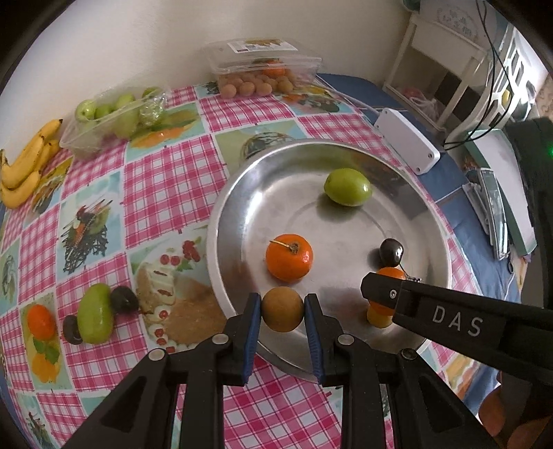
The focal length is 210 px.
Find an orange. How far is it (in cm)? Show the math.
Position in the image: (289, 255)
Opposite edges: (289, 234), (289, 282)
Size in pixels = 282 - 234 = 48 px
True size ~ 3.7 cm
Distance from the camera = focal length * true size / size in pixels = 210 * 3.7 / 48 = 16.2 cm
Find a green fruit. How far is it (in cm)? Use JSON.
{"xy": [346, 186], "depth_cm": 19.2}
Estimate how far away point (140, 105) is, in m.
0.189
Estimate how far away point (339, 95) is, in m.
0.317
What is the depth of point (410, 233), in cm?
21.1
